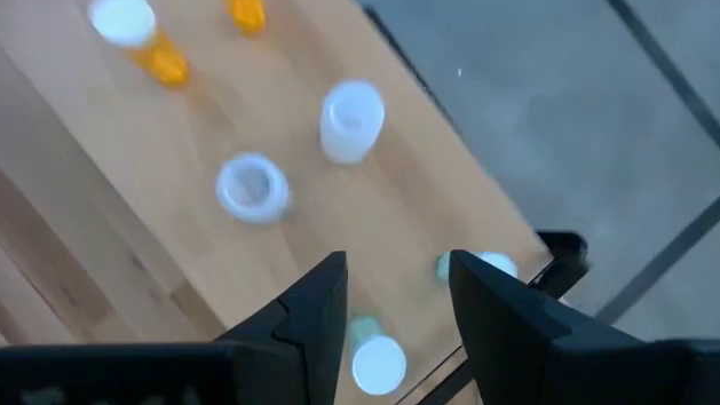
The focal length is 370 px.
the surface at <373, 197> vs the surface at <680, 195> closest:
The surface at <373, 197>.
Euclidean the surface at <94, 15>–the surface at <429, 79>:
124.1 cm.
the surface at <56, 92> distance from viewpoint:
22.8 cm.
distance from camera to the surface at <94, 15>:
17.4 cm.
